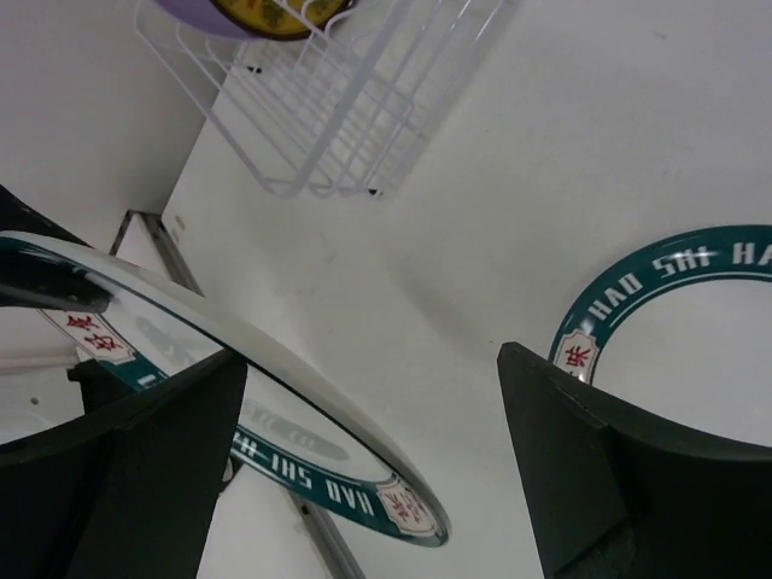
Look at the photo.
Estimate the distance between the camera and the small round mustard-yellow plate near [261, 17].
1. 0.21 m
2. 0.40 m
2. 0.40 m
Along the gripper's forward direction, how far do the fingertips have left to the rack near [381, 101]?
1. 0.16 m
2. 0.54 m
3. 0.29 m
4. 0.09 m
3. 0.29 m
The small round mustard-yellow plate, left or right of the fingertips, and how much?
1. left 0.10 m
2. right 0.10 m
1. left 0.10 m
